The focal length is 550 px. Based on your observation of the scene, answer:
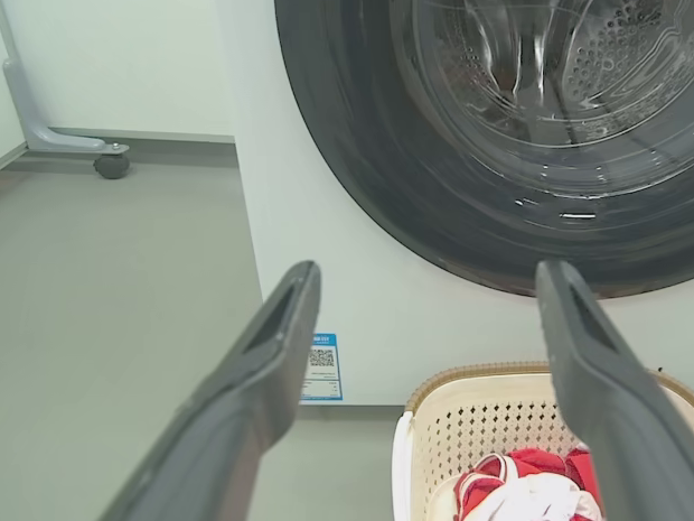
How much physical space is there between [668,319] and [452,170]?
0.939 ft

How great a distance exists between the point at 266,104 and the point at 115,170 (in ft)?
2.991

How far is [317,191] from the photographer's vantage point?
49.6 centimetres

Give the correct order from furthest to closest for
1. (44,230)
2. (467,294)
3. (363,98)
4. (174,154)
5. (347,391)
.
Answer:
1. (174,154)
2. (44,230)
3. (347,391)
4. (467,294)
5. (363,98)

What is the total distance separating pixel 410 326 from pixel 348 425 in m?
0.170

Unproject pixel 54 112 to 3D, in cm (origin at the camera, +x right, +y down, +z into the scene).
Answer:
(-62.8, -32.1, 126.0)

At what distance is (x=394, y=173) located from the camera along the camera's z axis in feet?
1.487

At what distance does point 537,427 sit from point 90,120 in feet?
3.754

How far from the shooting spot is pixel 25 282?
931 mm

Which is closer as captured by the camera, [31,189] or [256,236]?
[256,236]

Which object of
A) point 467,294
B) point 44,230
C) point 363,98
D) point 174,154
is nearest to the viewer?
point 363,98

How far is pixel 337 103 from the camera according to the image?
427 millimetres

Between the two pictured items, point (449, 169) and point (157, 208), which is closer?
point (449, 169)

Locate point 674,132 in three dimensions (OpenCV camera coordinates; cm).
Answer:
(29.0, -11.4, 44.4)

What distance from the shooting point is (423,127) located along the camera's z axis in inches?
17.55

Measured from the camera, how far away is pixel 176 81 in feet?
3.852

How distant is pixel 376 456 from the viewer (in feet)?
2.035

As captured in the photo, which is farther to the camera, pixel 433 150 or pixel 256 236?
pixel 256 236

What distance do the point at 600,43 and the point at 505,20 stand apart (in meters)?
0.085

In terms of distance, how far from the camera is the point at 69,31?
114.7 centimetres

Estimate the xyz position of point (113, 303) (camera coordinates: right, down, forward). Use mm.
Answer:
(-350, 65, 878)

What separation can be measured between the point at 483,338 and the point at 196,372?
391 mm

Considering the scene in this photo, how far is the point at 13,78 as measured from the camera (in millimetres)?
1187
